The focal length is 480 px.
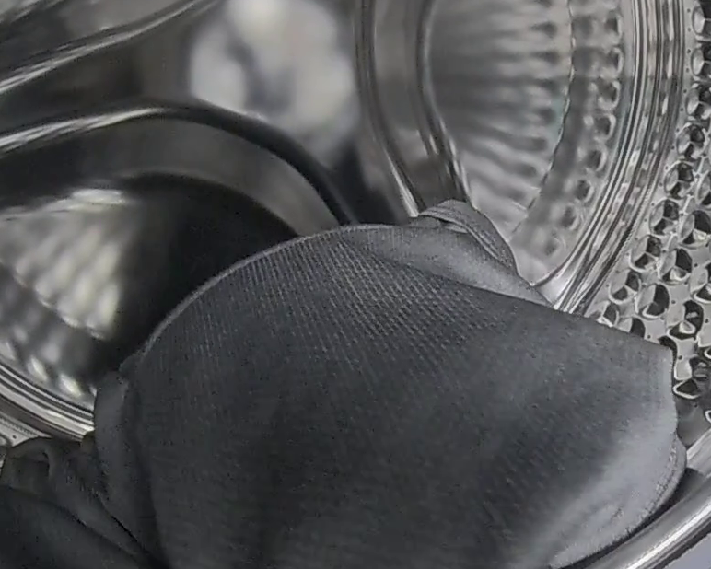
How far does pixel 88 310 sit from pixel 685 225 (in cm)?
37.0

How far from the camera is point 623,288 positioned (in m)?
0.307

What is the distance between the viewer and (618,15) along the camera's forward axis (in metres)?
0.296

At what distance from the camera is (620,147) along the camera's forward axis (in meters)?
0.323

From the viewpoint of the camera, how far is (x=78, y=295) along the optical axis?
27.5 cm

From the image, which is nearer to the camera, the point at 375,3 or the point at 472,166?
the point at 375,3

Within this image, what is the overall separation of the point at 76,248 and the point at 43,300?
0.131ft

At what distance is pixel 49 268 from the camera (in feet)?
0.864

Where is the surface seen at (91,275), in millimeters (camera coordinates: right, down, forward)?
(-151, -12, 271)

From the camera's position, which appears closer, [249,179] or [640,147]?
[249,179]

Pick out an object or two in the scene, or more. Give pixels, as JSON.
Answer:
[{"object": "garment", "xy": [381, 454]}]

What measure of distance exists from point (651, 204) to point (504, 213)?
11.0 cm

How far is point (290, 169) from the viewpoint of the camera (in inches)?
9.61

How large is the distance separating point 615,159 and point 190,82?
279 mm

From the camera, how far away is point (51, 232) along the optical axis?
25.5 centimetres

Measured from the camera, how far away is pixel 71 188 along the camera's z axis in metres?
0.244

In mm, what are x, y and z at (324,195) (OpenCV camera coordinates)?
(-16, -45, 251)

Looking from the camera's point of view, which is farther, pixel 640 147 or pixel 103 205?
pixel 640 147
